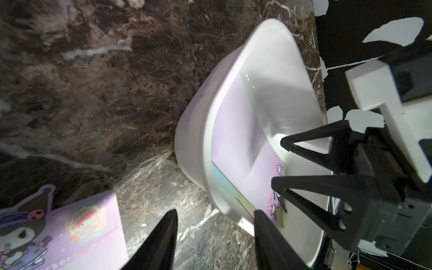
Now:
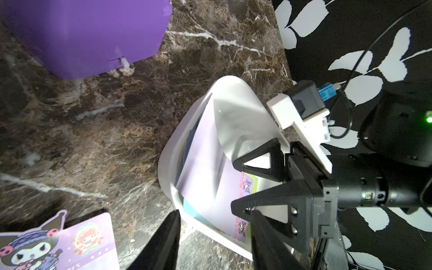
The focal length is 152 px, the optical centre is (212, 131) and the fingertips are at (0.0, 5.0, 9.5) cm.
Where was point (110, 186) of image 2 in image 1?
[114, 157]
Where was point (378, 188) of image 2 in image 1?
out of view
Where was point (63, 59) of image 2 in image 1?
out of view
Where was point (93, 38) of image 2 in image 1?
out of view
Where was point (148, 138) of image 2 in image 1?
[163, 99]
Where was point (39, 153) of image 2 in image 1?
[9, 101]
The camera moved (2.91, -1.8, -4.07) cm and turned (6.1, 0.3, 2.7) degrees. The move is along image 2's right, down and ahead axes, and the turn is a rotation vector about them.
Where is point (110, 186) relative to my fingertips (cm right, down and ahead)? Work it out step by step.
In image 1: (114, 157)
Lens distortion: small
Corrected for the turn = (114, 157) rotated by (-6.1, -0.3, -2.7) degrees = (112, 179)
Shift in y = 179 - 186 = -7 px, too small to triangulate
Estimated depth ≈ 14.9 cm
Right of the camera ≈ -10.0 cm
Down from the camera ≈ 5.1 cm
Offset = (right, down, depth) - fingertips = (-10.0, 5.1, 14.9) - (0.0, 5.0, 9.5) = (-10.0, 0.1, 5.4) cm
Between the fingers? no
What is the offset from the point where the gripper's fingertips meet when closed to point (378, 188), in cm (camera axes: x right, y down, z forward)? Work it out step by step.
In image 1: out of view, so can't triangulate
Estimated depth ≈ 15.2 cm
Right of the camera ≈ 16.7 cm
Down from the camera ≈ 5.4 cm
Offset = (right, down, depth) - fingertips = (16.7, 5.4, 15.2) - (0.0, 5.0, 9.5) = (16.7, 0.4, 5.7) cm
Between the fingers? no
